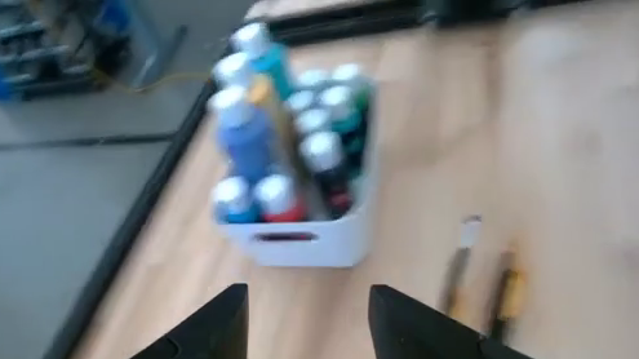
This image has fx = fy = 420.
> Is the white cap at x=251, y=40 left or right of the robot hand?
Left
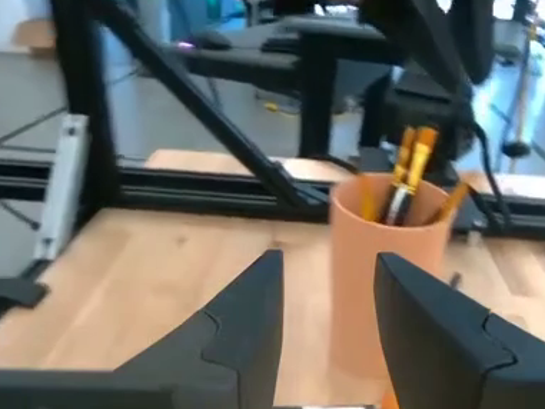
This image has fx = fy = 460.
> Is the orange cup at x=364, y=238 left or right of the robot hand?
Right
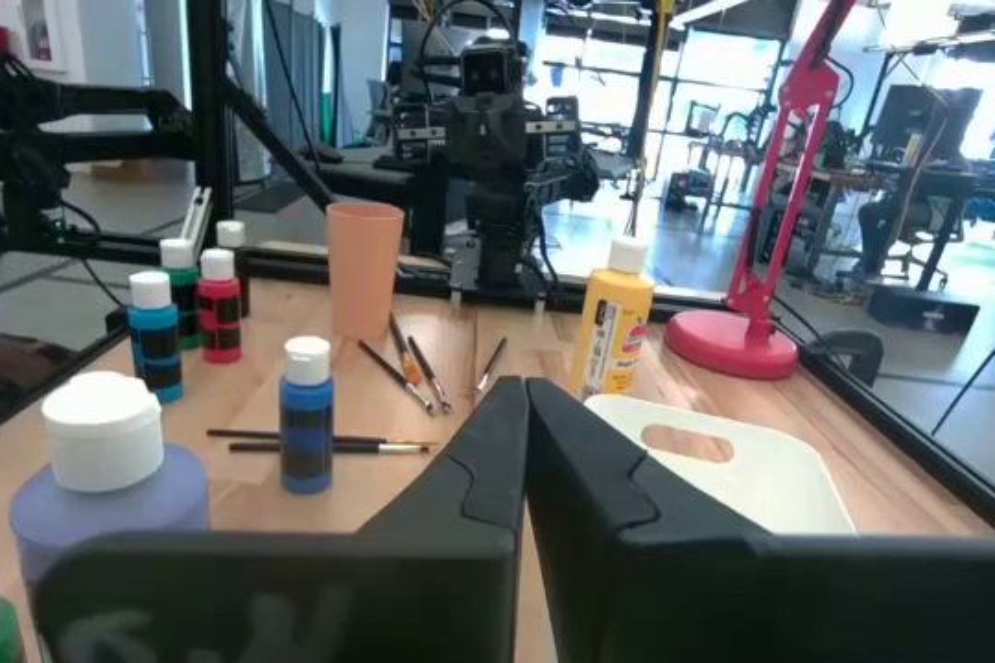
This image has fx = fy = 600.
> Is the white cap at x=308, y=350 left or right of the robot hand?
Left
